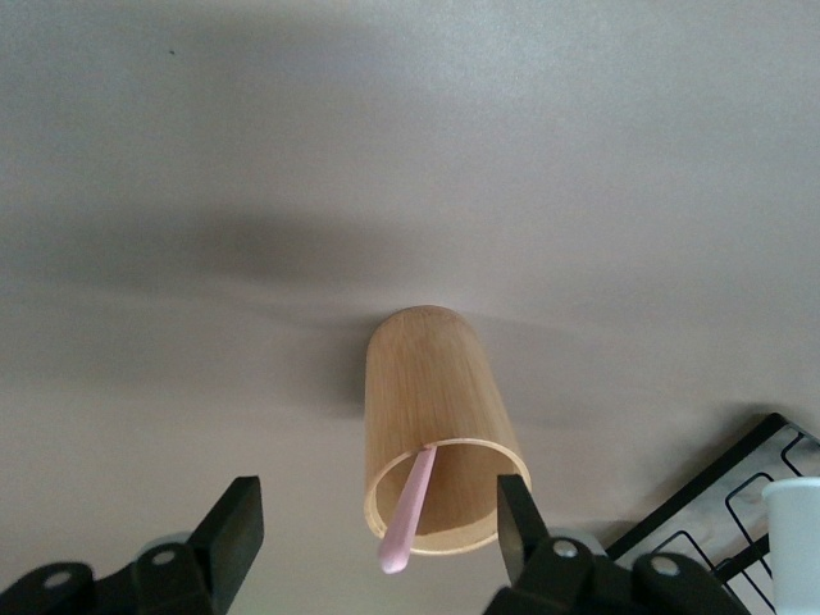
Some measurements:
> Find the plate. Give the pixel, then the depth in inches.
This photo doesn't show any plate.
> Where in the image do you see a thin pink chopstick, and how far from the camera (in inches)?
(406, 513), 6.1 inches
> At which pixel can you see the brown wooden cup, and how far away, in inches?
(431, 397), 9.7 inches
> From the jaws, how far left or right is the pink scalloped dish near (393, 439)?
I can't find the pink scalloped dish in this picture.
